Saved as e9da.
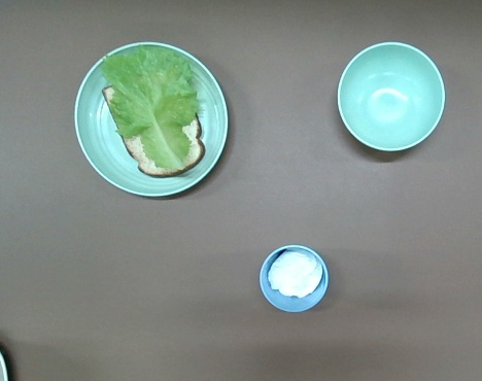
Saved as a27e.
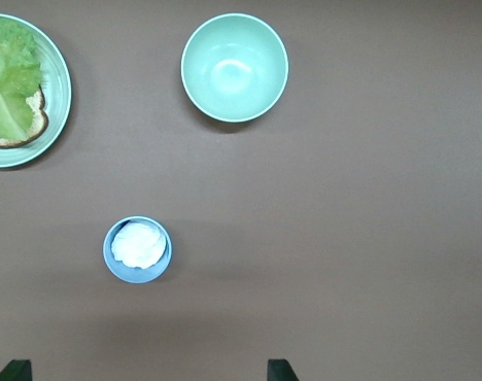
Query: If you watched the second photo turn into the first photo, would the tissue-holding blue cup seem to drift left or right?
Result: Right.
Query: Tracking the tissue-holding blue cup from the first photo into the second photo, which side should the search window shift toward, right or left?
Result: Left.
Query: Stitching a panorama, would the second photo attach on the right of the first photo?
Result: Yes.
